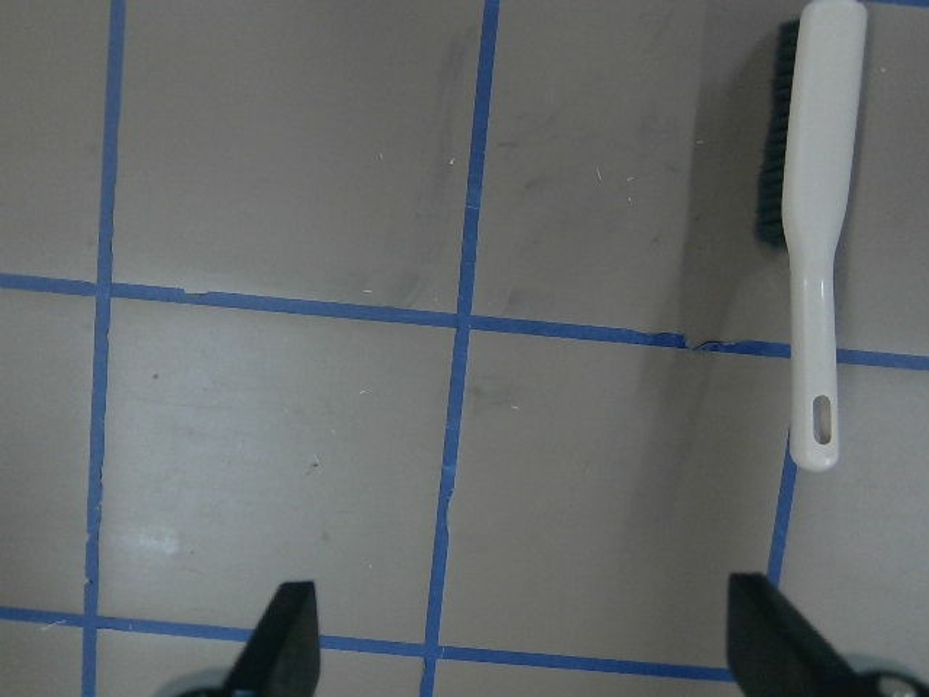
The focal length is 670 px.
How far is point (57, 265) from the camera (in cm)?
45.2
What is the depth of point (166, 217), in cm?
44.8
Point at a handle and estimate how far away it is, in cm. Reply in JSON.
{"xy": [815, 421], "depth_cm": 37.8}
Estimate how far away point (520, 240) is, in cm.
45.2
